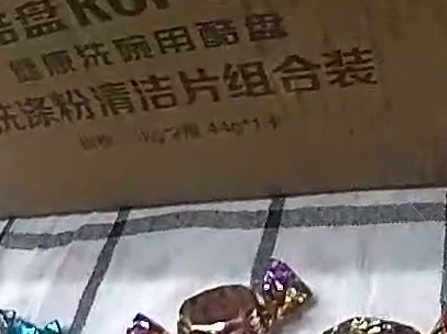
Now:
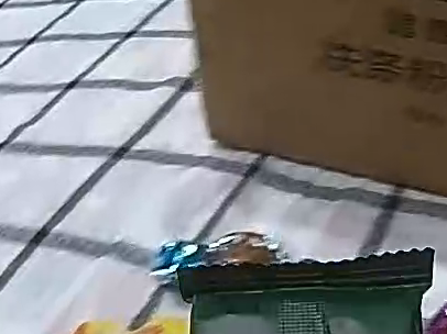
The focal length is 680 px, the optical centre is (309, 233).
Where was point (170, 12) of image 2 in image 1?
out of view
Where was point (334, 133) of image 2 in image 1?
[44, 182]
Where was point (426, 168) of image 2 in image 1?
[131, 186]
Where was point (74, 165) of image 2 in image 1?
out of view
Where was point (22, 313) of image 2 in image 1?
out of view
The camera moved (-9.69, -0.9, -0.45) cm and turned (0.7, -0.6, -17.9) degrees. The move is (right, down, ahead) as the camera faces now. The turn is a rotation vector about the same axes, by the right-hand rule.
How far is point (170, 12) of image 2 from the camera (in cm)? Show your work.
In image 1: out of view, so can't triangulate
Depth: about 36.9 cm
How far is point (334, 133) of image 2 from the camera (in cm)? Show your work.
In image 1: (44, 182)
Lens distortion: too large to triangulate
Depth: about 25.0 cm
